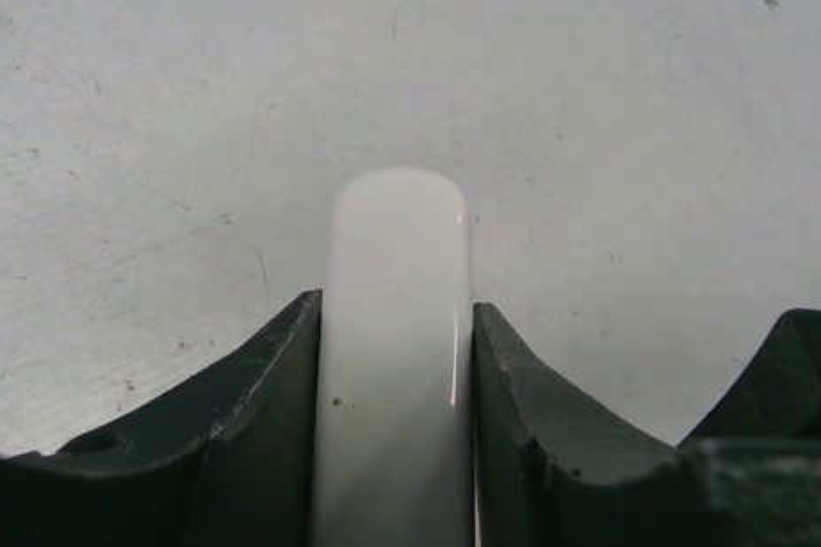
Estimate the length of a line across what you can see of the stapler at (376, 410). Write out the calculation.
Real span ≈ 2.6 cm
Edges: (316, 410), (469, 410)
Span in pixels = 469 - 316 = 153 px
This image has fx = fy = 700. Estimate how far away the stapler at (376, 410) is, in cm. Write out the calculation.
Depth = focal length × real span / span in pixels = 700 × 2.6 / 153 = 11.9 cm
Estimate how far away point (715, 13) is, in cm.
43.8
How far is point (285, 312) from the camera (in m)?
0.132
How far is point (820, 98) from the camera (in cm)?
43.8
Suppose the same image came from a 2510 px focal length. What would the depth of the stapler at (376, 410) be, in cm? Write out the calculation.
Depth = focal length × real span / span in pixels = 2510 × 2.6 / 153 = 42.7 cm
